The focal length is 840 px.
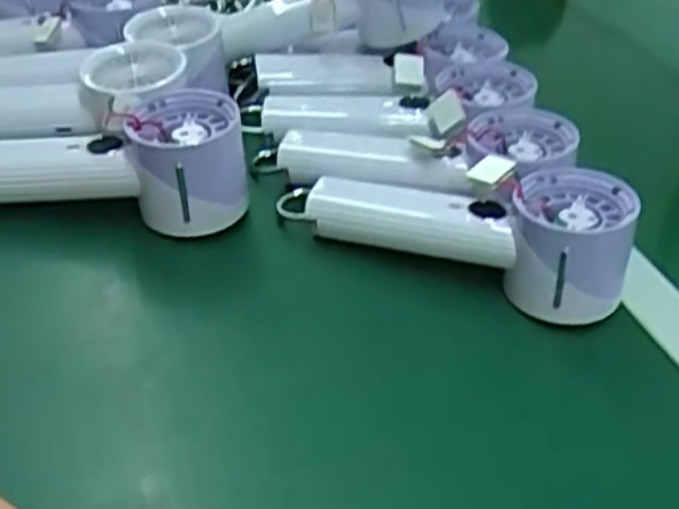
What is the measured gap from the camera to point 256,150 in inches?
21.35

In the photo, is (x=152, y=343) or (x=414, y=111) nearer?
(x=152, y=343)

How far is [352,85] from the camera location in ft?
1.833

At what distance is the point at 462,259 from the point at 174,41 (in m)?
0.222

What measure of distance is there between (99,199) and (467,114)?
0.727 ft

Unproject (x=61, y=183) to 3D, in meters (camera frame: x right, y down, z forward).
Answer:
(-0.154, -0.039, 0.464)

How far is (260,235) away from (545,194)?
16.0 cm

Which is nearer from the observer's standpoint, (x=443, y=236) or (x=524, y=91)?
(x=443, y=236)

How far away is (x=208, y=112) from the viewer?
1.518 feet

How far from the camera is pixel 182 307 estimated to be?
426 millimetres

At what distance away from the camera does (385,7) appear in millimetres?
567

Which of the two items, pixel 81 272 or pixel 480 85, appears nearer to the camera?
pixel 81 272

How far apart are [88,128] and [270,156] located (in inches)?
4.56

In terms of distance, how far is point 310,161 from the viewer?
505mm

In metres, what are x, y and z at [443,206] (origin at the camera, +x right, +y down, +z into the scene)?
(0.057, -0.026, 0.462)

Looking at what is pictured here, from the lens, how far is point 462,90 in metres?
0.532

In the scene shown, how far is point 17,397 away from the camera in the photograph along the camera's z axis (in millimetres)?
424

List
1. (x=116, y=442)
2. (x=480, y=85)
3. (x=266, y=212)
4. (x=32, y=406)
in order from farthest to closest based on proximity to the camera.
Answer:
(x=480, y=85)
(x=266, y=212)
(x=32, y=406)
(x=116, y=442)

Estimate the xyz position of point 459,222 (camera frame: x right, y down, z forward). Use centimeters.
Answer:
(6.5, -1.7, 45.6)

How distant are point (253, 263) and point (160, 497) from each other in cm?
15.9

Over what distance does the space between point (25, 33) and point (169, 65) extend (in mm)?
166

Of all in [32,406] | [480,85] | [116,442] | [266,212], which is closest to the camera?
[116,442]

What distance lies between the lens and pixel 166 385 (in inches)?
15.14
